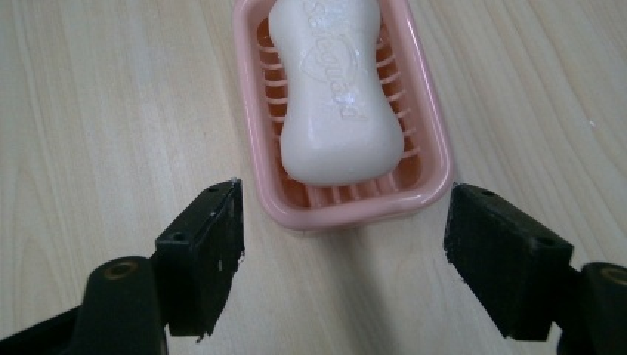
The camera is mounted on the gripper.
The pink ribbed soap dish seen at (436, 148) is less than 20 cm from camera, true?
yep

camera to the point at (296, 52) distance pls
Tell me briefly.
The depth of the point at (296, 52) is 13.1 cm.

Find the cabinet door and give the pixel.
The camera can't see the cabinet door from here.

